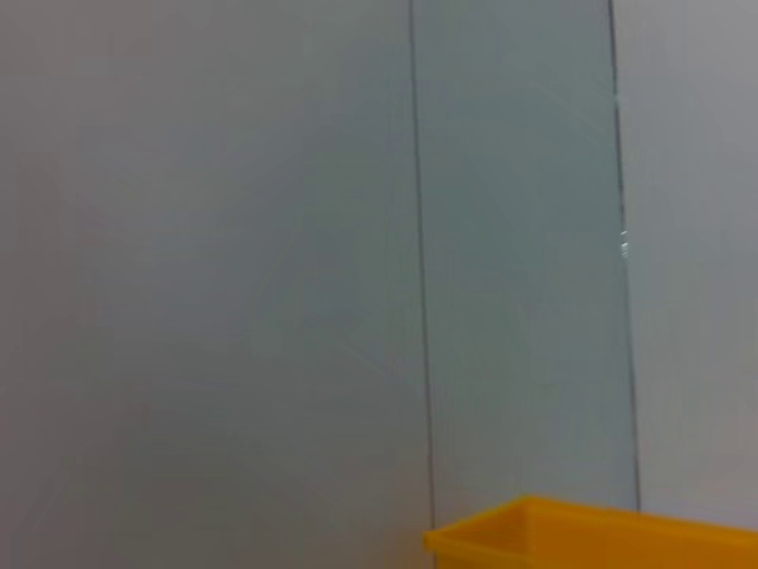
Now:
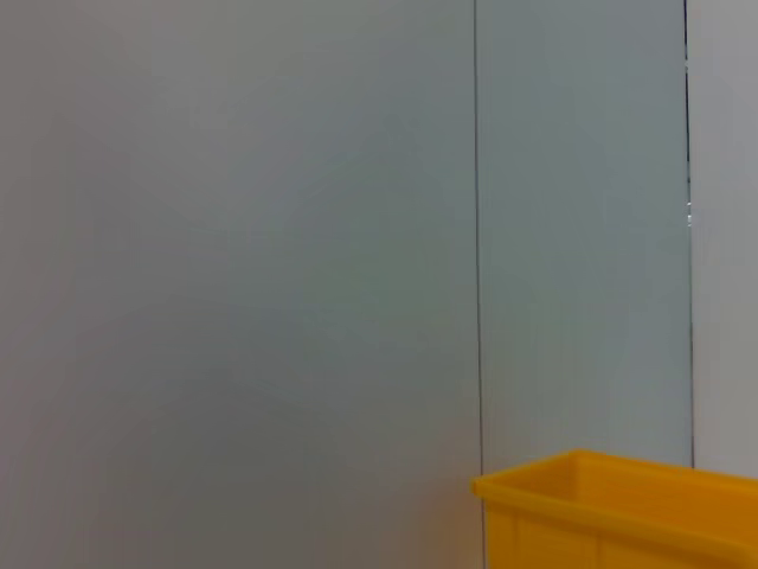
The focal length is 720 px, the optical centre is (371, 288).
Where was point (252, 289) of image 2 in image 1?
[199, 348]
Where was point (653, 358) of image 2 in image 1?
[598, 400]
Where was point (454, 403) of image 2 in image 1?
[404, 455]
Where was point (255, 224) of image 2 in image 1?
[202, 282]
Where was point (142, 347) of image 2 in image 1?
[84, 413]
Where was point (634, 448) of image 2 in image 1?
[582, 491]
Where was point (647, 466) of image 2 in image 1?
[594, 513]
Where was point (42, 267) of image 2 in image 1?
out of view
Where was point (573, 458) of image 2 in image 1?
[523, 506]
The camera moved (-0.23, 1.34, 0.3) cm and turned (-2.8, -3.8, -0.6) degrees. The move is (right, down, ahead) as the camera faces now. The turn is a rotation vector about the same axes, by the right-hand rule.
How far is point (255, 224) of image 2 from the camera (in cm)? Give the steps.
Same point in image 1: (202, 282)
Lens distortion: small
With the camera's turn undone = (202, 282) rotated by (2.8, 3.8, 0.6) degrees = (252, 246)
Shift in y = 246 - 224 = 22 px
Pixels from centre = 246 - 288 = -42 px
Depth = (focal length · move down - pixels from centre · move ahead) / shift = (720 · 1.34 - (-42) · 0.3) / 22 = (964.8 - (-12.6)) / 22 = 977.4 / 22 = 44.4 cm
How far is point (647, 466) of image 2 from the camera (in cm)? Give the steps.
Same point in image 1: (594, 513)
Lens distortion: small
With the camera's turn undone = (594, 513) rotated by (2.8, 3.8, 0.6) degrees = (642, 482)
Shift in y = 482 - 466 = 16 px
Pixels from centre = 482 - 288 = 194 px
Depth = (focal length · move down - pixels from centre · move ahead) / shift = (720 · 1.34 - 194 · 0.3) / 16 = (964.8 - 58.2) / 16 = 906.6 / 16 = 56.7 cm
